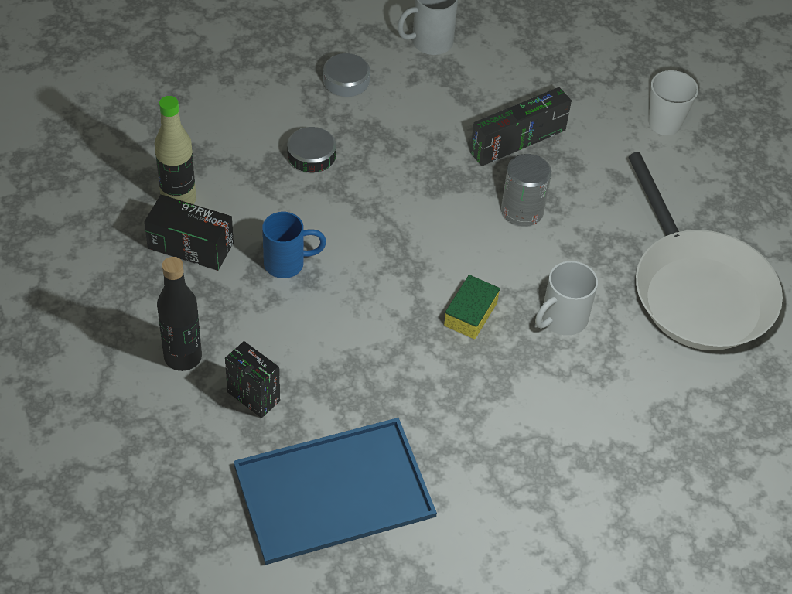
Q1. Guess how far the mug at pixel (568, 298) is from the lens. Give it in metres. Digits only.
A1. 2.36

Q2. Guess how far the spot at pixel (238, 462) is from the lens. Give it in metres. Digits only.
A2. 2.25

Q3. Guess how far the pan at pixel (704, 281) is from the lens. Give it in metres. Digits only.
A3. 2.51

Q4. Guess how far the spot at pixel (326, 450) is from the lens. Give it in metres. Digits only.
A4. 2.28

